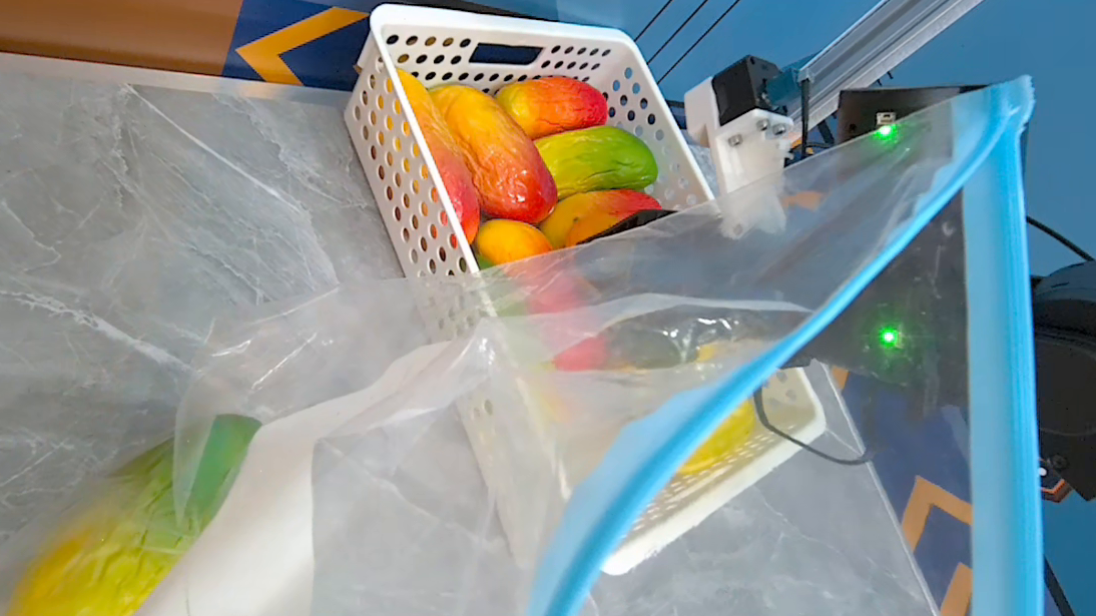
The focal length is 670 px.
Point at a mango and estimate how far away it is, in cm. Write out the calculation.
Pixel: (516, 188)
Endpoints: (468, 87), (530, 223)
Span in pixels = sqrt((530 - 468)**2 + (223 - 87)**2) = 149 px
Physical span ~ 10.3 cm
Distance from the camera = focal length * physical span / span in pixels = 670 * 10.3 / 149 = 46.3 cm
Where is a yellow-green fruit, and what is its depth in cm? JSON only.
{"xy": [596, 159], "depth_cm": 52.2}
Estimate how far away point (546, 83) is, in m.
0.54
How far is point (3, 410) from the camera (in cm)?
30.3
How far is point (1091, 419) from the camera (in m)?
0.25
